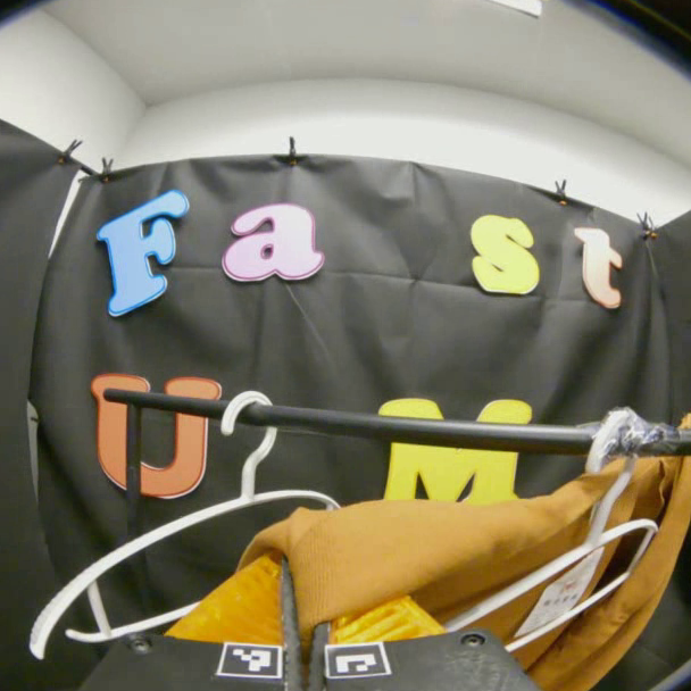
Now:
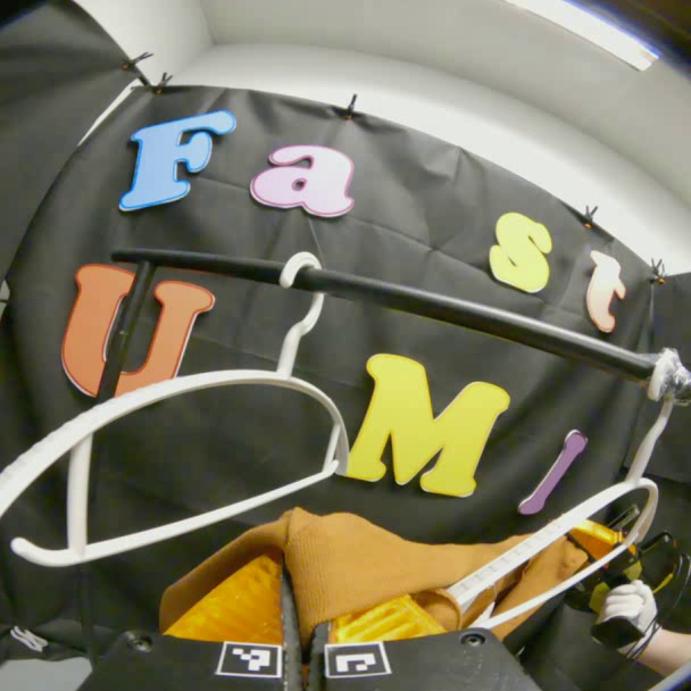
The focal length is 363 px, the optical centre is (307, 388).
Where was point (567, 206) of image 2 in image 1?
[536, 189]
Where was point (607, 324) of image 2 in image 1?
[613, 300]
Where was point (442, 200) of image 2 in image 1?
[410, 225]
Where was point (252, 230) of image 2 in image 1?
[237, 310]
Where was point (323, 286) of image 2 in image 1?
[271, 421]
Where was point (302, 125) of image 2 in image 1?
[253, 184]
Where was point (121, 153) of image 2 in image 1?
[93, 255]
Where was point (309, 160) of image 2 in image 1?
[270, 222]
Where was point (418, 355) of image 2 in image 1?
[427, 392]
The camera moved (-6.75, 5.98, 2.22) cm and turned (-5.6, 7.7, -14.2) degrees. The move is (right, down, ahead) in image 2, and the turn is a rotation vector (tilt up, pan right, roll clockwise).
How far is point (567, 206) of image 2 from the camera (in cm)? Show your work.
Match in image 1: (536, 189)
Lens distortion: too large to triangulate
Depth ≈ 68.6 cm
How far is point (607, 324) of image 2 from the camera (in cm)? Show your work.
Match in image 1: (613, 300)
Lens distortion: too large to triangulate
Depth ≈ 69.4 cm
